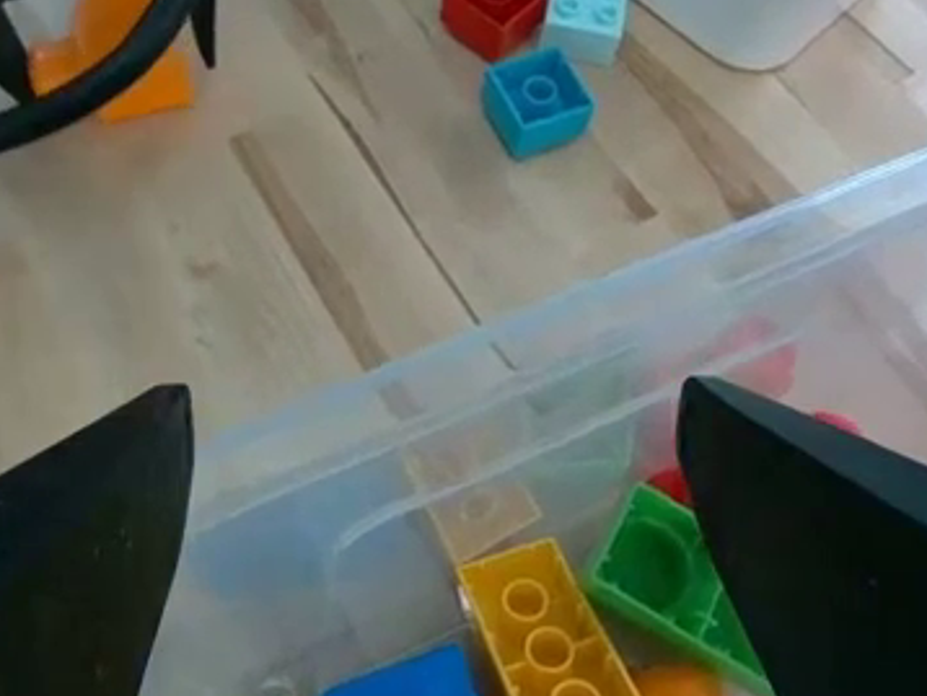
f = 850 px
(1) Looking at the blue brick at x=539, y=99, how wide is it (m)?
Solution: 0.037
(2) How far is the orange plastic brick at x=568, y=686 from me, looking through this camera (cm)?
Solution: 22.2
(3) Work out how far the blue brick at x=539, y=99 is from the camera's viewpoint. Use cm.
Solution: 33.2
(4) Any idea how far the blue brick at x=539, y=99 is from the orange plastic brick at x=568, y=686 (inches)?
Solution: 8.3
